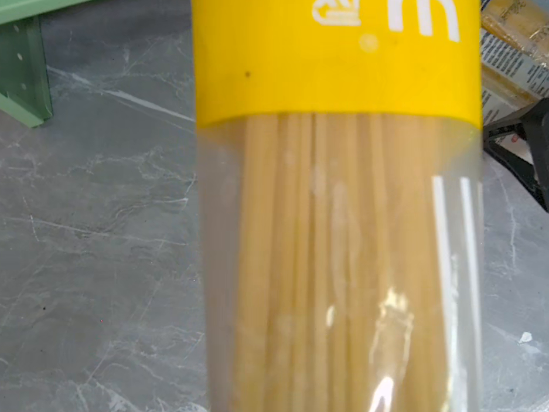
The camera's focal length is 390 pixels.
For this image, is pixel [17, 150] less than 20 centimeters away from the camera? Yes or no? no
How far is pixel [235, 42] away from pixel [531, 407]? 339 millimeters
